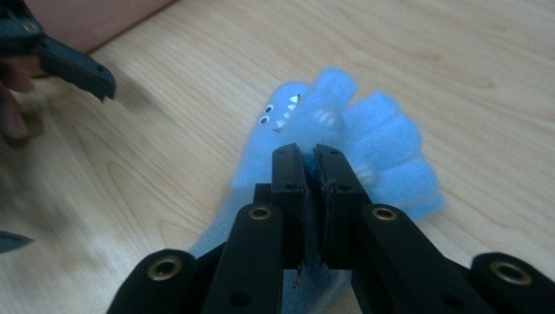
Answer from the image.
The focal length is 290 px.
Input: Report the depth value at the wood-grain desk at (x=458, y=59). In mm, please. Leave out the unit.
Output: 217
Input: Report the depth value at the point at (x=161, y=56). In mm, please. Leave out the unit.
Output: 234
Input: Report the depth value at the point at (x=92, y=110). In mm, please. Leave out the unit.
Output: 210
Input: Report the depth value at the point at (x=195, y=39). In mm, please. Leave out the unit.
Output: 242
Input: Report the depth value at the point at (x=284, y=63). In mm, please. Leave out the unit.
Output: 224
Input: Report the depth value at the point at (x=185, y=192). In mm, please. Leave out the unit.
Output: 176
